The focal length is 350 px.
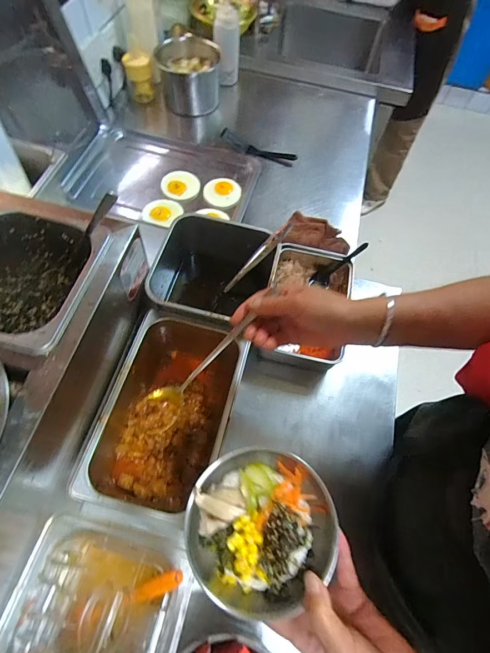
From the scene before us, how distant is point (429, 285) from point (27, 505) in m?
2.141

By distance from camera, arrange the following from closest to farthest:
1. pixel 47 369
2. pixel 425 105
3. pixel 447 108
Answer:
pixel 47 369, pixel 425 105, pixel 447 108

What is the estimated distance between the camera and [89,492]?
16.03 inches

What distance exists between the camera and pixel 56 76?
77.6cm

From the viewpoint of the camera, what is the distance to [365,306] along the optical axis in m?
0.363

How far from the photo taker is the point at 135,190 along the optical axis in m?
0.785

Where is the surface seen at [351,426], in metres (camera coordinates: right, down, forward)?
(0.169, 0.158, 0.553)

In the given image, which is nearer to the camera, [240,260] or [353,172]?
[240,260]

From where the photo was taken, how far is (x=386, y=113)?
41.44 inches

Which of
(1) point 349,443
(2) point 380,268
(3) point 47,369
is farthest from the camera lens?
(2) point 380,268

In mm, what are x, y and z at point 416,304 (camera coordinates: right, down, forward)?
(178, -23, 363)

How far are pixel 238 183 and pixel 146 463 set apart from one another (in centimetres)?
63.7

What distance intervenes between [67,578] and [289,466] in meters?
0.260

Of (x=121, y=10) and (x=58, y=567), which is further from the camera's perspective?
(x=121, y=10)

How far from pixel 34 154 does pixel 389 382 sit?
72.4cm

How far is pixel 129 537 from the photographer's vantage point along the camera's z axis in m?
0.393

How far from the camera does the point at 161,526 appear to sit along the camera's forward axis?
1.298 feet

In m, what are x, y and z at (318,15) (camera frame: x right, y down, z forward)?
(0.246, -1.045, 1.176)

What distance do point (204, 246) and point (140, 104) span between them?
60.8 cm

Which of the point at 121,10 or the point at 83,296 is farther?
the point at 121,10

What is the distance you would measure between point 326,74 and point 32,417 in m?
1.174

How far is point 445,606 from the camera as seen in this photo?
34.6cm

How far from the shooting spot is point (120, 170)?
0.845 metres
